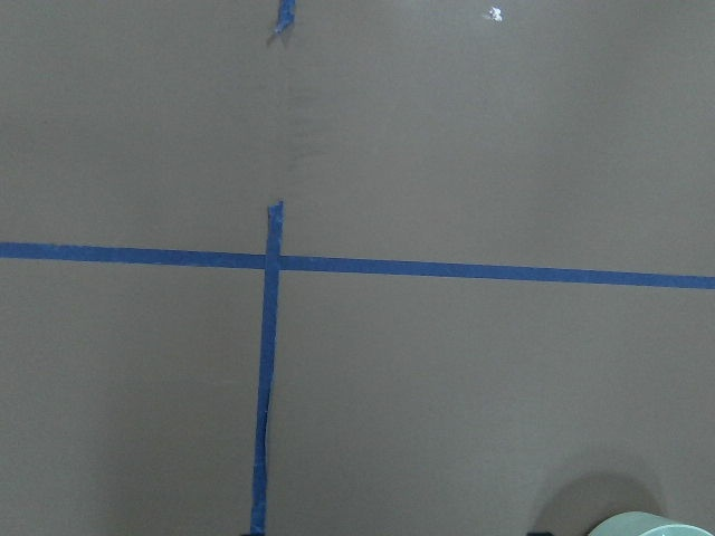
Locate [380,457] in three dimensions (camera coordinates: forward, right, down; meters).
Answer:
(0.361, 0.015, 0.129)

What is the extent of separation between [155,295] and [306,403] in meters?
0.12

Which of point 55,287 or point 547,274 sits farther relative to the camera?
point 547,274

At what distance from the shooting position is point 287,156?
1.134 feet

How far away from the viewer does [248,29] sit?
13.37 inches

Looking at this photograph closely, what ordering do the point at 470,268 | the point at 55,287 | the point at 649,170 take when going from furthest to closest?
the point at 649,170 > the point at 470,268 > the point at 55,287

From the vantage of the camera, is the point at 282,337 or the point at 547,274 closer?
the point at 282,337

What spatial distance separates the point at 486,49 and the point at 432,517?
1.096ft

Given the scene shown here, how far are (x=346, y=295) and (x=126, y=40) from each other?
214mm

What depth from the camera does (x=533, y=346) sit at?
379mm

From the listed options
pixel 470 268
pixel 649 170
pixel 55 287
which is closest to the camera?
pixel 55 287

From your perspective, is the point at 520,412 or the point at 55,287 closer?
the point at 55,287

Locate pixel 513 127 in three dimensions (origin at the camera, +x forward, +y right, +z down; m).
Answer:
(0.373, 0.111, -0.103)

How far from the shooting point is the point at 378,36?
1.163 feet

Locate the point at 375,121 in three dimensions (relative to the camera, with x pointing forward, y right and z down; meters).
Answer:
(0.355, 0.012, -0.103)

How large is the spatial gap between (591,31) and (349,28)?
182 millimetres

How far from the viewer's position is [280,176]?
0.34m

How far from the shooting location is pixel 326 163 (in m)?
0.35

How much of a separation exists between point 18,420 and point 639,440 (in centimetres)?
43.4

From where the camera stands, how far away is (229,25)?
13.28 inches

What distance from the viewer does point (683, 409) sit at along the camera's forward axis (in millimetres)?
403

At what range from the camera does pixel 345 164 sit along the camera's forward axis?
352mm

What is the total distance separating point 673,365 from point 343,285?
0.27 metres
